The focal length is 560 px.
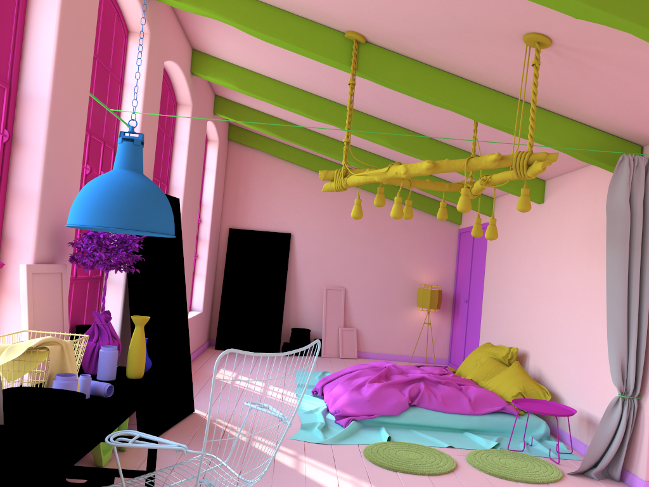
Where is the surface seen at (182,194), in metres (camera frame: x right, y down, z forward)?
(-1.79, -0.70, 7.12)

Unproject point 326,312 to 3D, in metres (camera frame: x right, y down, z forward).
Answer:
(0.04, 1.15, 10.31)

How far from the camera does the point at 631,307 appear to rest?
4.68 m

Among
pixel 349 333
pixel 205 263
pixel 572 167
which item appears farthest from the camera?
pixel 349 333

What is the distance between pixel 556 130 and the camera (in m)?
4.96

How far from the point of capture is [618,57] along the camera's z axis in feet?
12.4

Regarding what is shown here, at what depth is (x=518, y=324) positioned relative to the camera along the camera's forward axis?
24.4ft

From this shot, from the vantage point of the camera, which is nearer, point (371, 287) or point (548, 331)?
point (548, 331)

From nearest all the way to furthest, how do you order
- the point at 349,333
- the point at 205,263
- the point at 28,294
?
the point at 28,294 < the point at 205,263 < the point at 349,333

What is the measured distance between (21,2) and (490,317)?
7.20m

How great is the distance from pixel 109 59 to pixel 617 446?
5.38 meters

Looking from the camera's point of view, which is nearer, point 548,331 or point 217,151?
point 548,331

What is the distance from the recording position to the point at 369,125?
6.91 m

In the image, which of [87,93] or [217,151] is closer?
[87,93]

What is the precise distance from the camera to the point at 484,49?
431 centimetres

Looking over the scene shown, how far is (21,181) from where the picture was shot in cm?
328

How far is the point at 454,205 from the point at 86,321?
731 centimetres

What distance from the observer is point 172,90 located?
269 inches

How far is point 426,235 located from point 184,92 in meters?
5.46

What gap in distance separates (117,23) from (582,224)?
496 centimetres

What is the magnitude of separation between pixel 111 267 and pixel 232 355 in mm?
6250

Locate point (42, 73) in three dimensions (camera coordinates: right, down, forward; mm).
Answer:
(-1658, -1037, 3300)

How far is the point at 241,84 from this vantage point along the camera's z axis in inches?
270
